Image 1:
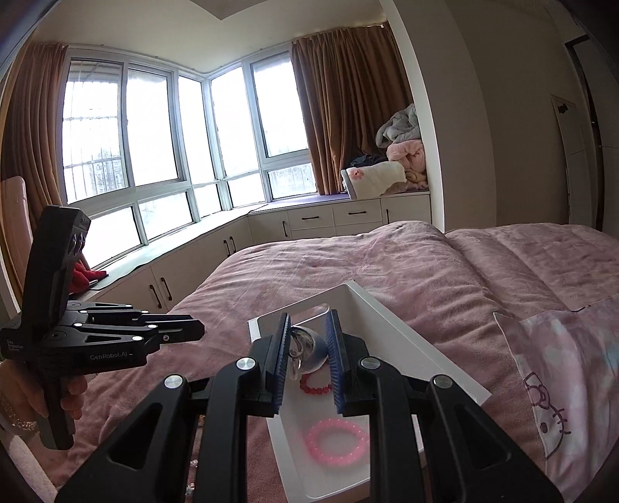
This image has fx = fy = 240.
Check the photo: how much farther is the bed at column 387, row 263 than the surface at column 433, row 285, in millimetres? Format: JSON {"result_mm": 173}
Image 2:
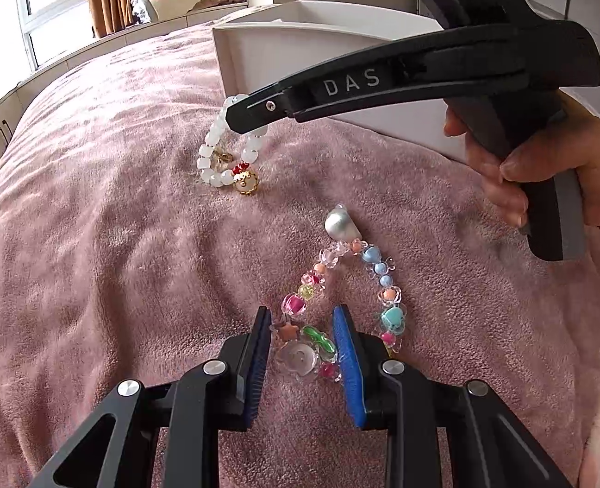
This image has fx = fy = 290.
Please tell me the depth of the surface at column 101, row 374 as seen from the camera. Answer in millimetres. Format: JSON {"result_mm": 104}
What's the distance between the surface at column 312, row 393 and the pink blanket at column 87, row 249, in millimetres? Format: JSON {"result_mm": 160}
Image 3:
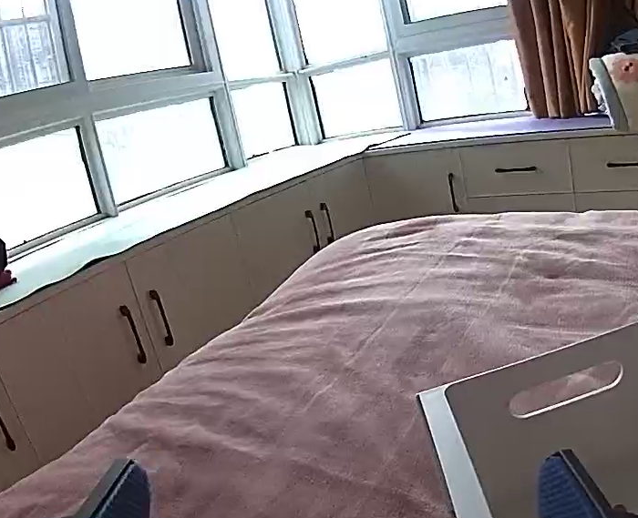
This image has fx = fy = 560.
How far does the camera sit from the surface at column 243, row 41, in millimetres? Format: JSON {"result_mm": 2400}
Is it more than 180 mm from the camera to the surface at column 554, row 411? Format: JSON {"result": true}
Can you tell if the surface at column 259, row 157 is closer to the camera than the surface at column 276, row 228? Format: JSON {"result": false}
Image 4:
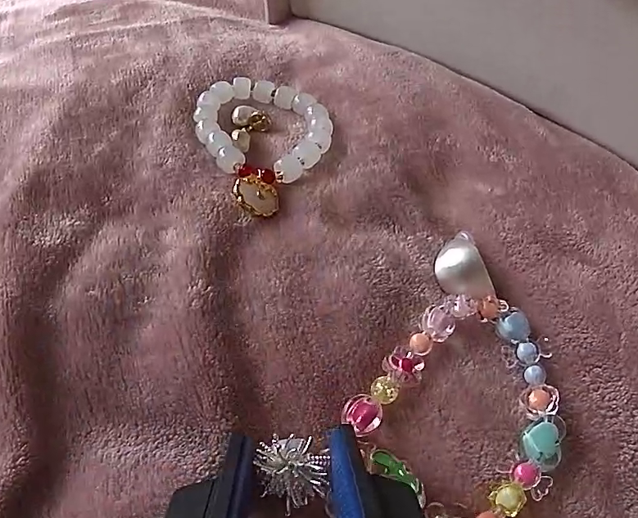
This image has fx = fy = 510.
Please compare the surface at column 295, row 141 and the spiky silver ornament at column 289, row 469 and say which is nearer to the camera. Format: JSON {"result": "spiky silver ornament at column 289, row 469"}
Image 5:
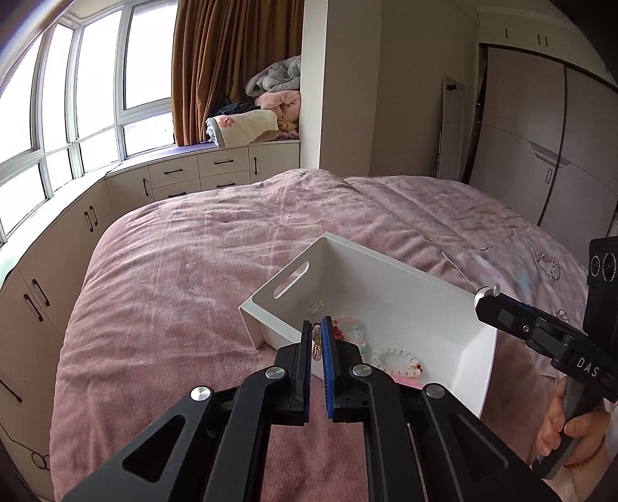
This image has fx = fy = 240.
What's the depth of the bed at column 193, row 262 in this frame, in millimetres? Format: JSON {"result_mm": 435}
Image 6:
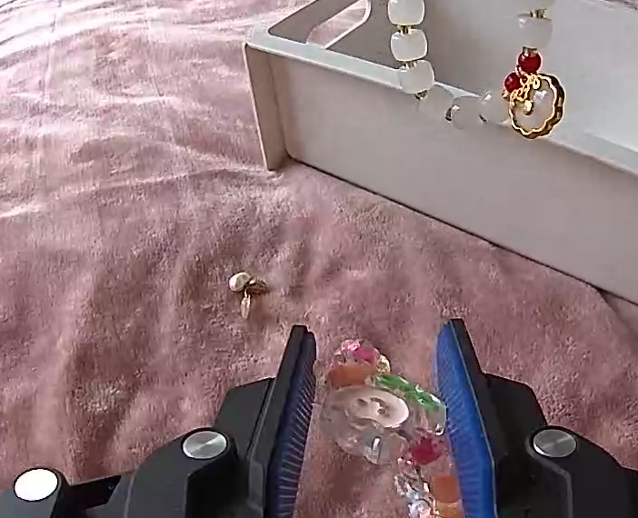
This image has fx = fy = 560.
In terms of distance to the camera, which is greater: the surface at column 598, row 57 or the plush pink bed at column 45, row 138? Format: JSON {"result": "plush pink bed at column 45, row 138"}
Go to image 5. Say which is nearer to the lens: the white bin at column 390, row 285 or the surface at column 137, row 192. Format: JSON {"result": "white bin at column 390, row 285"}
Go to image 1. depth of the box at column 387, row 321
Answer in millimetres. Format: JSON {"result_mm": 273}
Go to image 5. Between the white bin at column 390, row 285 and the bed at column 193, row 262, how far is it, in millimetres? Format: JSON {"result_mm": 368}
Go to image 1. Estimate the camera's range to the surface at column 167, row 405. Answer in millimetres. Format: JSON {"result_mm": 51}
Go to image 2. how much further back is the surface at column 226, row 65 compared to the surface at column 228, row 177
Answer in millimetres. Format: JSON {"result_mm": 59}
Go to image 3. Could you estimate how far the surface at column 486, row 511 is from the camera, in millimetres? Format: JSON {"result_mm": 213}
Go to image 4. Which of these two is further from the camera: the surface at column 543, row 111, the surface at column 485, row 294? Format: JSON {"result": "surface at column 543, row 111"}
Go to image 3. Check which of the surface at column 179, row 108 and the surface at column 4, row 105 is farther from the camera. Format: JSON {"result": "surface at column 179, row 108"}
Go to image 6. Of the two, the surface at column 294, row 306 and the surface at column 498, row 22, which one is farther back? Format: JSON {"result": "surface at column 498, row 22"}
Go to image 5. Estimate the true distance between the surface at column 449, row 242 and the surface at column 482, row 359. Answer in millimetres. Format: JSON {"result_mm": 386}
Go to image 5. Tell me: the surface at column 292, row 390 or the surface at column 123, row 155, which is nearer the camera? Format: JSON {"result": "surface at column 292, row 390"}
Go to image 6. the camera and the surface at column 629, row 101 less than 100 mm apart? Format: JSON {"result": false}
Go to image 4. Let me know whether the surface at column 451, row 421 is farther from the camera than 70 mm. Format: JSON {"result": true}
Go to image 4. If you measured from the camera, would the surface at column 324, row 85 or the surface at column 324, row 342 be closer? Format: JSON {"result": "surface at column 324, row 342"}
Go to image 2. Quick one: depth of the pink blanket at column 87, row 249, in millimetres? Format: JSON {"result_mm": 148}
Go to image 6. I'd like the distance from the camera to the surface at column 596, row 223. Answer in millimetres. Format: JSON {"result_mm": 255}
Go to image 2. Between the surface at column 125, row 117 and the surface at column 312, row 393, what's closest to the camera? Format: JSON {"result": "surface at column 312, row 393"}
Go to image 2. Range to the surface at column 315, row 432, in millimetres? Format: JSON {"result_mm": 100}
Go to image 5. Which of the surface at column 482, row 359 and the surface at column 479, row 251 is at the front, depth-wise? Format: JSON {"result": "surface at column 482, row 359"}
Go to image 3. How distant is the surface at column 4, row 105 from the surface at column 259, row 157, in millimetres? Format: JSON {"result_mm": 1246}
